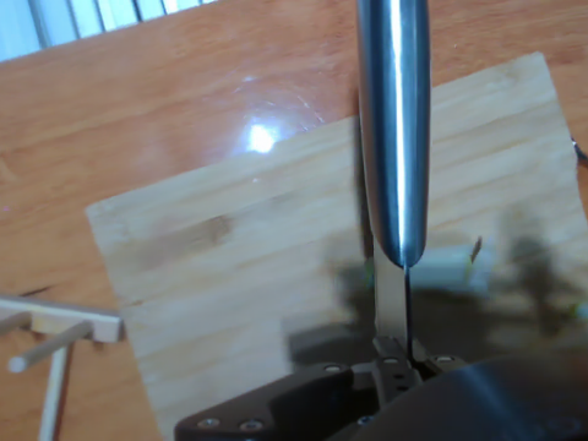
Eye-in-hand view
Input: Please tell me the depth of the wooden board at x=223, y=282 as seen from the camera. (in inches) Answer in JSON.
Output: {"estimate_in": 15.2}
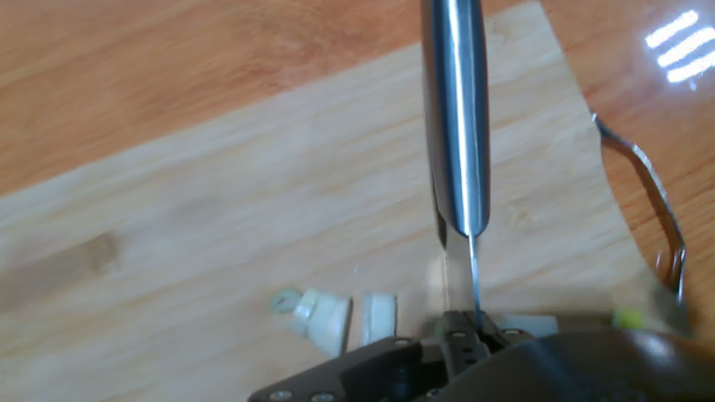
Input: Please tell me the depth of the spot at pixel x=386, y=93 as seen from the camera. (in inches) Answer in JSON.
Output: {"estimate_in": 10.9}
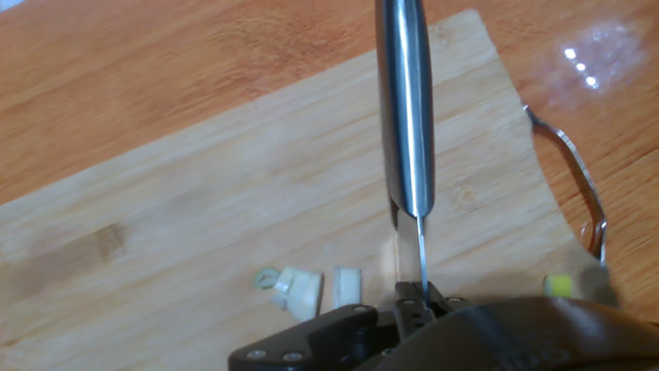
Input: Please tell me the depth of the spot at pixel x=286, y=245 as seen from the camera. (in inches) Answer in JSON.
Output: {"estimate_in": 10.5}
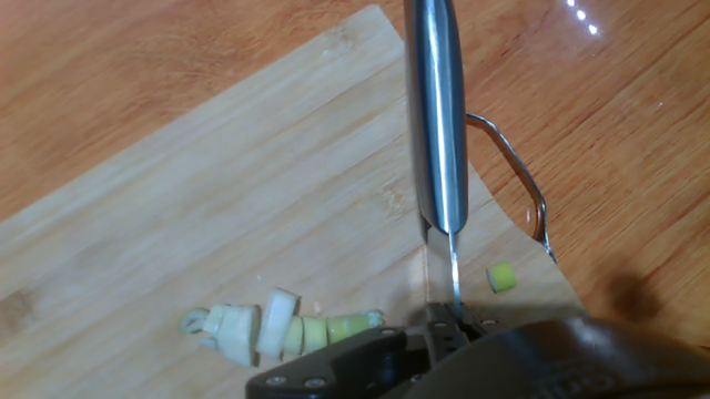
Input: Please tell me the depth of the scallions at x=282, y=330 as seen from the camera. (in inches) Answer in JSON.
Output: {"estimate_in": 10.0}
